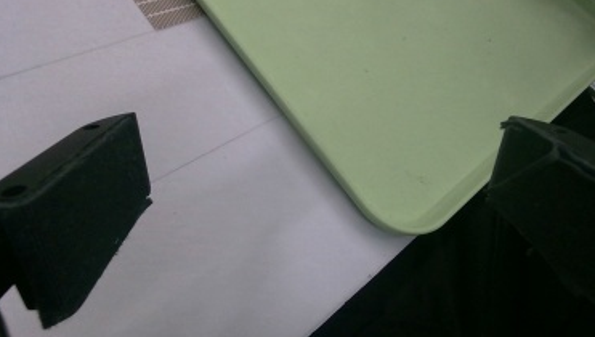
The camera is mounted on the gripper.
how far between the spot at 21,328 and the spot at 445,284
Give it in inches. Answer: 8.0
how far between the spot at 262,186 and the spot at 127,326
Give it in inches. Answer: 3.6
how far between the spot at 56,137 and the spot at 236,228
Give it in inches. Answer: 4.1
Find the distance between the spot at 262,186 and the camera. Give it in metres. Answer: 0.194
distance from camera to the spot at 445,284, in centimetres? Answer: 20.0
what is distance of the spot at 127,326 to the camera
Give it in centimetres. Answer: 15.0
